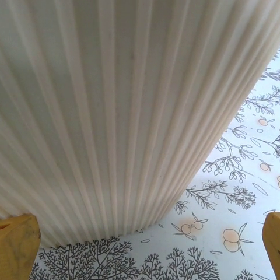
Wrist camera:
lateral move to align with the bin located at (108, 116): left 0.5 in
